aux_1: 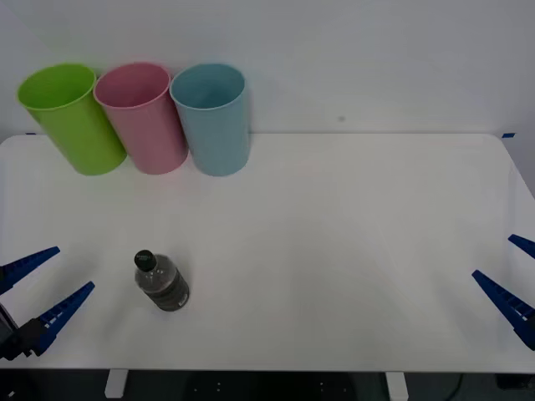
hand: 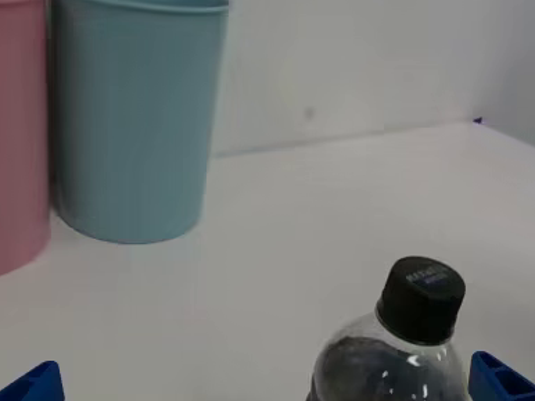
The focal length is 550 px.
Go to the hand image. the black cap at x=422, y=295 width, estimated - 0.029 meters
